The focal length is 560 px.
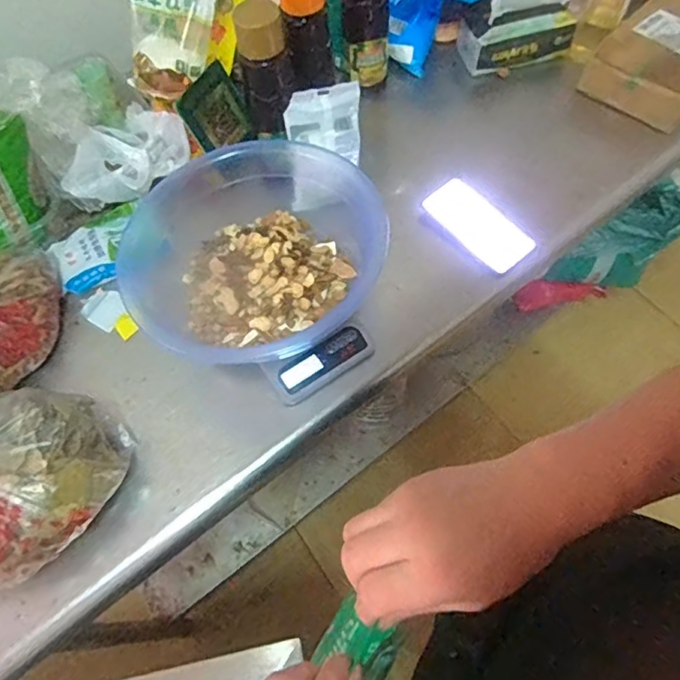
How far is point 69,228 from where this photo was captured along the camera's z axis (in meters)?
0.790

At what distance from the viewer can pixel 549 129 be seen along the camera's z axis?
88.9 cm

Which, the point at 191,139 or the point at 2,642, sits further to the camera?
the point at 191,139

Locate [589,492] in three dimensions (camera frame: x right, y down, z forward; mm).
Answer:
(138, 84, 315)

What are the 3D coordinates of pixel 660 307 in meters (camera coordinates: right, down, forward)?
(0.809, -0.084, 1.416)

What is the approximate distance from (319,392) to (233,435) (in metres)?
0.118

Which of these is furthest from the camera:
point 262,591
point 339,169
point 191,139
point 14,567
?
point 262,591

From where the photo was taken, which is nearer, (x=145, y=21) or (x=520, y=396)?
(x=145, y=21)

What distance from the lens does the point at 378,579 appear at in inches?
11.87

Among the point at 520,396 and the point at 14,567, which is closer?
the point at 14,567

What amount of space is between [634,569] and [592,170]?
68.2 centimetres

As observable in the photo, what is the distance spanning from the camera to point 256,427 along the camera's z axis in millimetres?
693

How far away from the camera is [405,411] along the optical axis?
121.1 cm

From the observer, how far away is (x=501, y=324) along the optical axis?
1.278 m

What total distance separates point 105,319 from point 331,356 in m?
0.304

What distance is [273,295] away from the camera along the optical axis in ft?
2.176

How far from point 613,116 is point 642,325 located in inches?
28.18

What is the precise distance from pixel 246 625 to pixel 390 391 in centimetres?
56.6

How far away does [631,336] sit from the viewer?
1.383 metres

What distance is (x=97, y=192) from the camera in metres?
0.740

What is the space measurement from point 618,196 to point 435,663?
733 mm

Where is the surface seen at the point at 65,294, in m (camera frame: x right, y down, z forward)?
(-0.363, -0.062, 0.726)

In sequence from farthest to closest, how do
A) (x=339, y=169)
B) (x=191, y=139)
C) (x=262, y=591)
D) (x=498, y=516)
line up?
(x=262, y=591) → (x=191, y=139) → (x=339, y=169) → (x=498, y=516)
